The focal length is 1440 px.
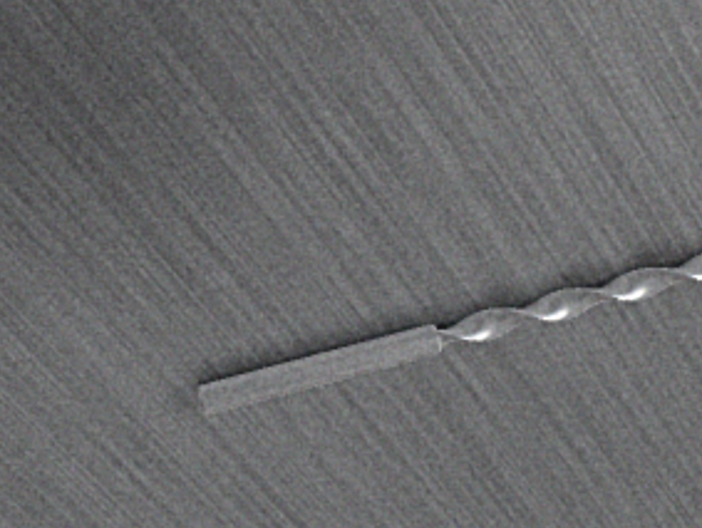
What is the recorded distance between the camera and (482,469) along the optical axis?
0.510ft

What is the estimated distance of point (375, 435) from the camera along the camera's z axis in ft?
0.493

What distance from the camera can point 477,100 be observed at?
0.438 feet

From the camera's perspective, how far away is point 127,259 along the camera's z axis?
0.134m

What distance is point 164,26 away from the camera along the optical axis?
12.4 cm

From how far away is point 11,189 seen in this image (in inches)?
5.04
